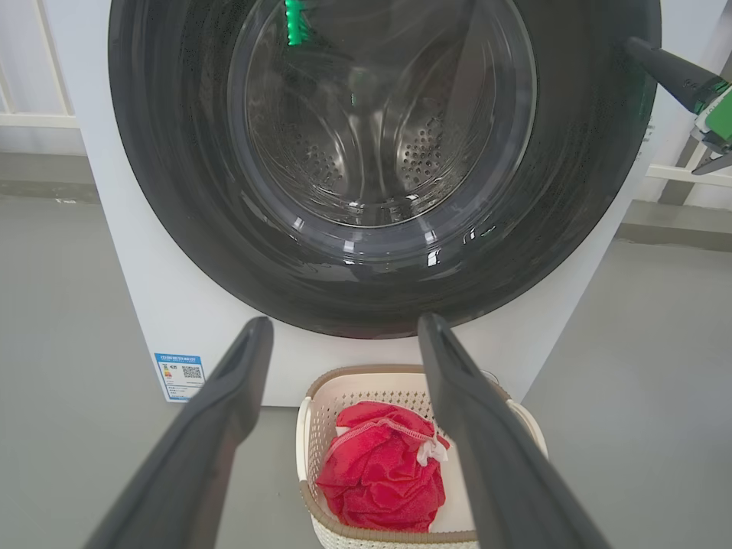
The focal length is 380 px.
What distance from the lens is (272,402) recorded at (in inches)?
23.34

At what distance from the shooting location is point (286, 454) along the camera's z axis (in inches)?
21.87

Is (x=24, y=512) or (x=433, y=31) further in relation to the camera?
(x=24, y=512)

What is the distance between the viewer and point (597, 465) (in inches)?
23.49

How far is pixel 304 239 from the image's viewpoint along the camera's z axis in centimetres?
43.6

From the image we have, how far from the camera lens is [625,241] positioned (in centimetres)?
129.8

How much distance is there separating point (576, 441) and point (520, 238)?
42.5 centimetres

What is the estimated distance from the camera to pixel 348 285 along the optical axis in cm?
43.7

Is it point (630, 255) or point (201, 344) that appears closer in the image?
point (201, 344)

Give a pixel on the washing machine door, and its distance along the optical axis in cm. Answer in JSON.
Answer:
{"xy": [176, 190], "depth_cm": 35.1}

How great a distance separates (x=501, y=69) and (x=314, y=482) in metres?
0.478

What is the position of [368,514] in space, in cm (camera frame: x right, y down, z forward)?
(0.3, 28.1, 44.3)

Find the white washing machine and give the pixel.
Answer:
[115, 229]

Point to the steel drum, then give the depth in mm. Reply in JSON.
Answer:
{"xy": [382, 144], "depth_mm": 401}

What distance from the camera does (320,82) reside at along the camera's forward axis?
1.182ft

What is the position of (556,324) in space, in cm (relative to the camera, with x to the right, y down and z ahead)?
(25.6, 6.7, 51.8)

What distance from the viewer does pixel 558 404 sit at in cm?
68.9

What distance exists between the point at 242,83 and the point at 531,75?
262 millimetres

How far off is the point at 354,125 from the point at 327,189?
7.8cm

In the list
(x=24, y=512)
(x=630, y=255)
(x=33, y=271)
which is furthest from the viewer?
(x=630, y=255)
